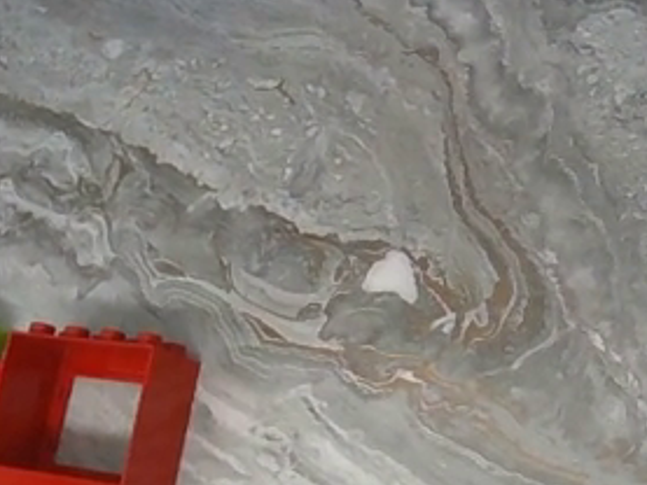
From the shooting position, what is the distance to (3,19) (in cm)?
45.5

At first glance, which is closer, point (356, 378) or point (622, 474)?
point (622, 474)

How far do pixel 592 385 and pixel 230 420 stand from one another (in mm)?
131

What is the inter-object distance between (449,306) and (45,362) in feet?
0.52

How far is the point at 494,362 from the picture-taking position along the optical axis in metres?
0.30

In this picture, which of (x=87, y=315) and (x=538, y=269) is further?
(x=87, y=315)

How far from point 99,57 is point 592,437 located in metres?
0.27

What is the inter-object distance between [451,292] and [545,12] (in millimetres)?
114

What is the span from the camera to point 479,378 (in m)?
0.30

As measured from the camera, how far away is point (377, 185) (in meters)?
0.34

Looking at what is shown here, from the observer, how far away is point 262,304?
1.142ft

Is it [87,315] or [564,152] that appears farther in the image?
[87,315]

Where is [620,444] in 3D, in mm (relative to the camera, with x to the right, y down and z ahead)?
(94, 64, 280)

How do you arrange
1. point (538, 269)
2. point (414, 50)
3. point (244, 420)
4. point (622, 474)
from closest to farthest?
1. point (622, 474)
2. point (538, 269)
3. point (244, 420)
4. point (414, 50)

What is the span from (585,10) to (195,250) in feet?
0.58

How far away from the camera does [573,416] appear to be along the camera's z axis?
28.9 cm

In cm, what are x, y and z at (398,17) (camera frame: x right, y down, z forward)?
(3.0, -9.0, 36.5)

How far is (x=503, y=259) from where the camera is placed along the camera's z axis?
315mm

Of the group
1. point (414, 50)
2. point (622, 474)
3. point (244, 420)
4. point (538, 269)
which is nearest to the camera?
point (622, 474)

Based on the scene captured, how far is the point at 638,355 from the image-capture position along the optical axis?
0.939 feet

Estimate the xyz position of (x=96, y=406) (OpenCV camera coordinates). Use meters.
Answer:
(-0.087, 0.064, 0.363)

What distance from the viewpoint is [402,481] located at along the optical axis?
11.99 inches

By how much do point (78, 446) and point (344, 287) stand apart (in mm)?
121
